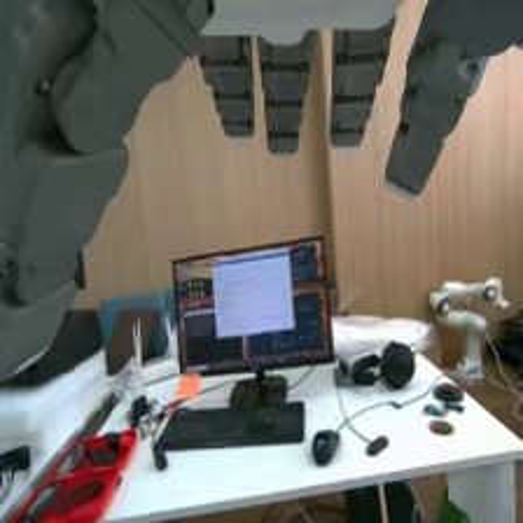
How far from the camera would you say the monitor is?
~1096 mm

Length of the monitor (longest side)?
~527 mm

